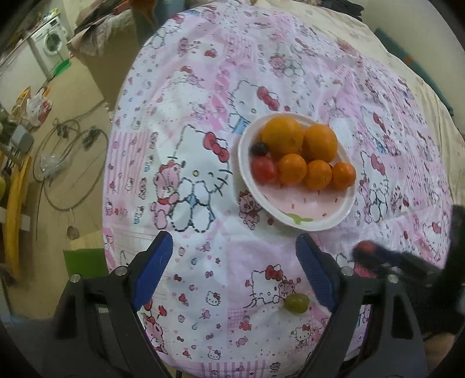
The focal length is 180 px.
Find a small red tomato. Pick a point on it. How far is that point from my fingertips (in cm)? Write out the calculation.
Where the fingertips would meet: at (233, 233), depth: about 13.1 cm
Small red tomato: at (264, 168), depth: about 22.8 cm
Ahead = object depth - fingertip depth = 22.8 - 13.1 = 9.7 cm
Right of the fingertips: about 4.0 cm
Down from the fingertips: about -5.8 cm
Total distance = sqrt(ahead^2 + right^2 + down^2) = sqrt(9.7^2 + 4.0^2 + (-5.8)^2) = 12.0 cm
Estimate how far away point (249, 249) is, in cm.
20.8
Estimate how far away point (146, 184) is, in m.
0.214
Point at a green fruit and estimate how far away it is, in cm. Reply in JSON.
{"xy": [296, 303], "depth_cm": 17.3}
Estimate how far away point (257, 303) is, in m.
0.181
